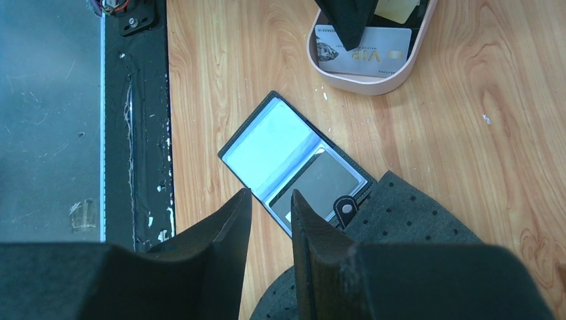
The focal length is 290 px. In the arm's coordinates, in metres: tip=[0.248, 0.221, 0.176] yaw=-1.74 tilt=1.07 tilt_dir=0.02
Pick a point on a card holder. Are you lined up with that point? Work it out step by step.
Card holder: pixel (281, 157)
Spot straight below the gripper: (324, 202)
Offset right in the picture ≈ -0.046 m
Offset up in the picture ≈ 0.050 m
Picture right, in the arm's axes = (cos(yaw), sin(yaw)) = (cos(-1.74), sin(-1.74)) = (-0.168, -0.986)
Picture up, in the arm's axes = (-sin(yaw), cos(yaw)) = (0.986, -0.168)
Move = offset right · picture right + offset up · picture up = -0.046 · (-0.168, -0.986) + 0.050 · (0.986, -0.168) = (0.057, 0.037) m
New position = tip + move = (0.248, 0.221) + (0.057, 0.037) = (0.305, 0.258) m
Length of the move = √(0.057² + 0.037²) = 0.068 m
Lined up (within 0.02 m)? 0.068 ≥ 0.02, so no
